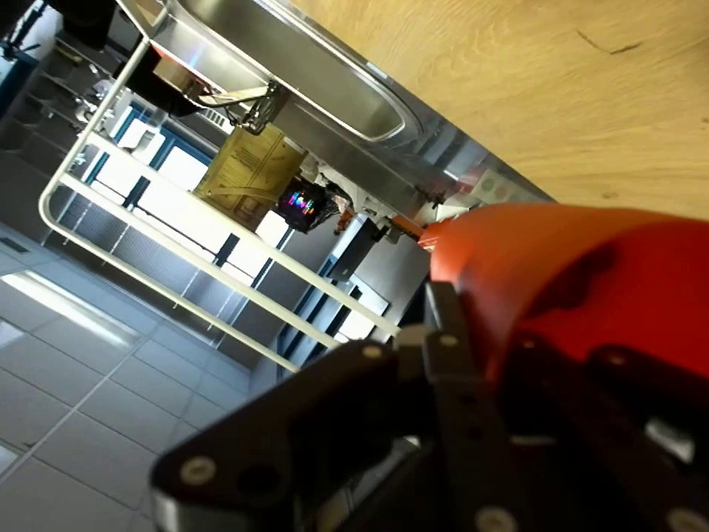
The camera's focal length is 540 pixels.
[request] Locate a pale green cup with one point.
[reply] Pale green cup not visible.
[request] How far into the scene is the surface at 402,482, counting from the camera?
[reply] 8.7 centimetres.
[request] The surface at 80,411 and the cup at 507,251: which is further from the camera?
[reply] The surface at 80,411.
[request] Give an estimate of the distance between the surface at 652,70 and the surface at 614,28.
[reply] 3.8 centimetres.
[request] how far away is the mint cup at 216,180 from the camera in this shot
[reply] Not found.
